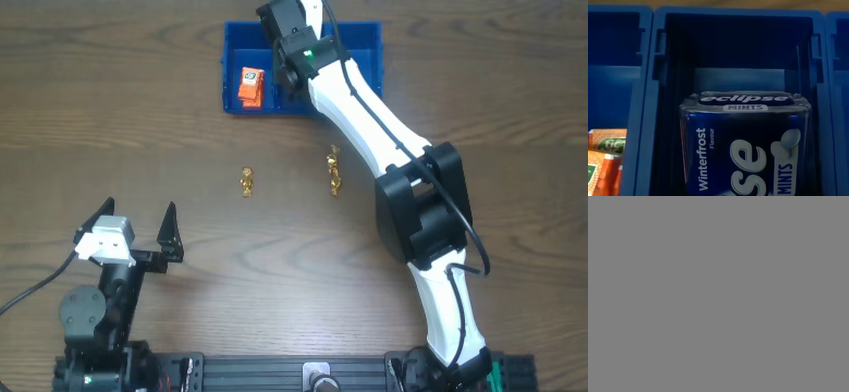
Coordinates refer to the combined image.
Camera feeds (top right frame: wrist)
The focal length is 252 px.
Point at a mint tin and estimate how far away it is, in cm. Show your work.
Pixel: (746, 161)
Opposite edges: (685, 164), (804, 164)
Span in pixels = 804 - 685 = 119 px
Real span ~ 3.5 cm
Distance = focal length * real span / span in pixels = 252 * 3.5 / 119 = 7.4 cm
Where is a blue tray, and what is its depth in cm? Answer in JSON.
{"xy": [653, 75], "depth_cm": 13.7}
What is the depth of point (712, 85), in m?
0.214
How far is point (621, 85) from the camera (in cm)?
21.1
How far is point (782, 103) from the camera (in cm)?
7.7
